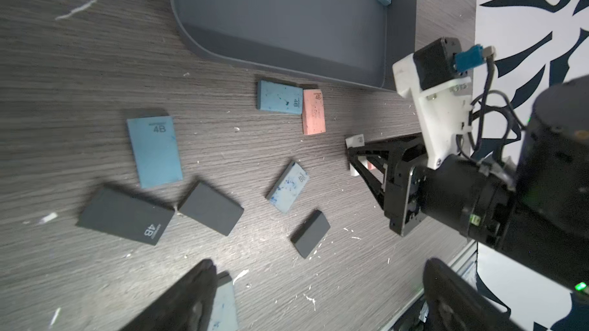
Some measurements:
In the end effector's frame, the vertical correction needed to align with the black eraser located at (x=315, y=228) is 94 millimetres down.
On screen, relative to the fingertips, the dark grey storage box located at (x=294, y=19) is higher.
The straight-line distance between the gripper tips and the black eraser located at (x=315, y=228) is 150 millimetres.
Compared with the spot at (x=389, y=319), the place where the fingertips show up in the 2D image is higher.
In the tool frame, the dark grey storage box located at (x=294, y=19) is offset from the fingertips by 21 millimetres to the left, 100 millimetres up and 185 millimetres forward.
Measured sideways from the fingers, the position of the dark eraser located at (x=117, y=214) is 127 millimetres to the left.
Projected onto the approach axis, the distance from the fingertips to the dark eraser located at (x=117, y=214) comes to 44 millimetres.
